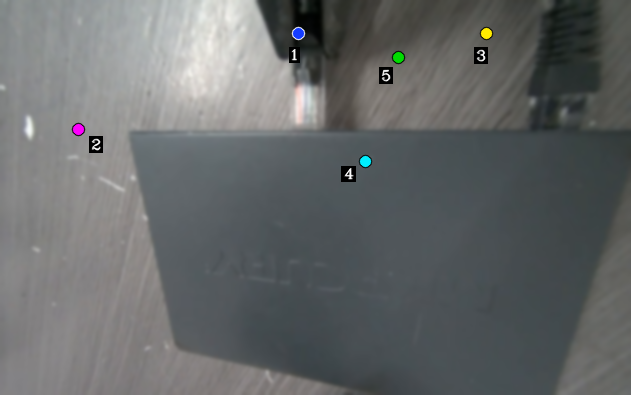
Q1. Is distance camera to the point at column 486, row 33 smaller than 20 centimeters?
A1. yes

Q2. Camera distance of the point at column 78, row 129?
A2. approximately 14.0 centimeters

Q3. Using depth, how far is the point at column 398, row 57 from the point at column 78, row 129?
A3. approximately 16.4 centimeters

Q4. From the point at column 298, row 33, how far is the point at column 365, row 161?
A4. approximately 4.3 centimeters

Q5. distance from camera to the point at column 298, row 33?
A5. approximately 8.4 centimeters

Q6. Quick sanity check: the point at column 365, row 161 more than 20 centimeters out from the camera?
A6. no

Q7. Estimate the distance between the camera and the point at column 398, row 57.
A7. approximately 9.6 centimeters

